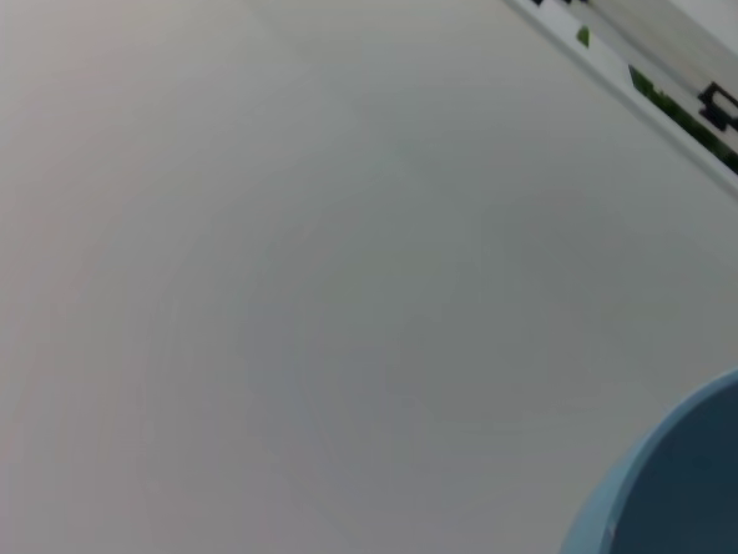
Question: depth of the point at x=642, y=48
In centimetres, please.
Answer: 199.4

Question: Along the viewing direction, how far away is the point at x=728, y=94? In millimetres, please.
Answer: 1932

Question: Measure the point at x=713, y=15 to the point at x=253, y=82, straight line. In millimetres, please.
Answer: 1731

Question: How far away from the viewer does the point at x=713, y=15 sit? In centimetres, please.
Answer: 198.0

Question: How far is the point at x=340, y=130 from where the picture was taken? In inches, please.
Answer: 25.9

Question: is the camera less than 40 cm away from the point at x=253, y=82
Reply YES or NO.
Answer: NO

